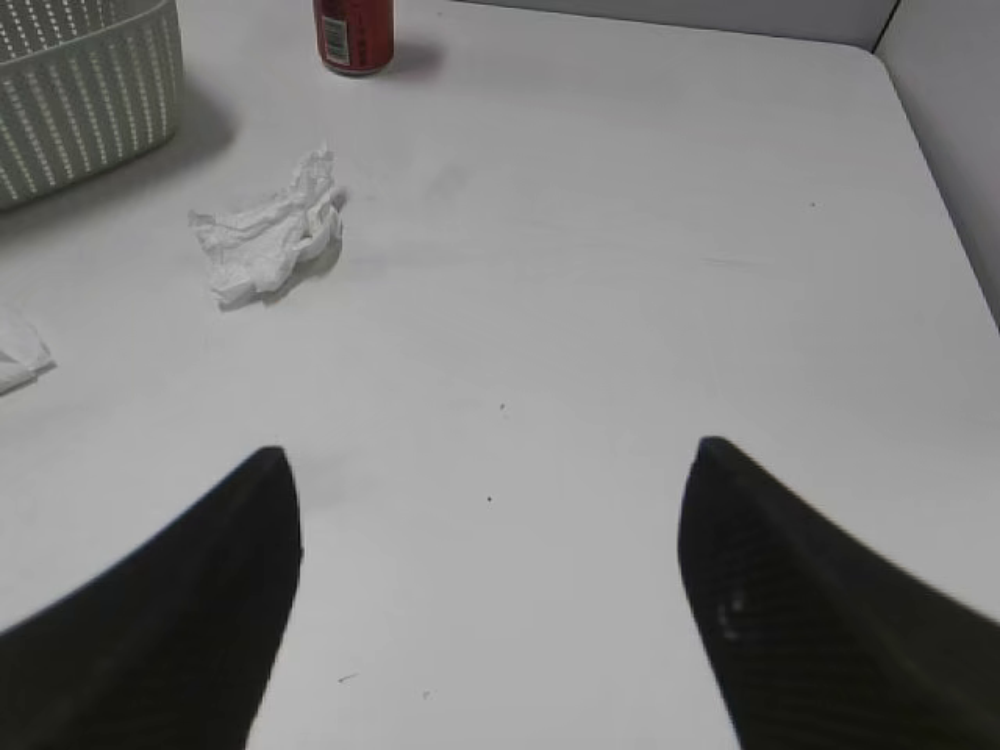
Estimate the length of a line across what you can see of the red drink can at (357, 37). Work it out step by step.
Actual size ≈ 5.4 cm
Edge pixels: (317, 37), (392, 37)
Size in the image = 392 − 317 = 75 px
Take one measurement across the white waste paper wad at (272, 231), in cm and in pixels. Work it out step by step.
Actual size ≈ 8.4 cm
Edge pixels: (209, 263), (334, 201)
Size in the image = √((334 − 209)² + (263 − 201)²) = 140 px
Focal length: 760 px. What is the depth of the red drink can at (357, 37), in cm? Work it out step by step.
Distance = focal length × actual size / size in the image = 760 × 5.4 / 75 = 54.7 cm
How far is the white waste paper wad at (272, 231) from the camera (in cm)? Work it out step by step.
Distance = focal length × actual size / size in the image = 760 × 8.4 / 140 = 45.6 cm
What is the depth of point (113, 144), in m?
0.469
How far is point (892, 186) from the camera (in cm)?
53.5
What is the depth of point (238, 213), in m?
0.465
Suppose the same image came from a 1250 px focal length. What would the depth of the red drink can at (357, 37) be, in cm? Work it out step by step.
Distance = focal length × actual size / size in the image = 1250 × 5.4 / 75 = 90.0 cm
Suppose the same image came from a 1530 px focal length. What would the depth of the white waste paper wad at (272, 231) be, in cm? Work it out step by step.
Distance = focal length × actual size / size in the image = 1530 × 8.4 / 140 = 91.8 cm
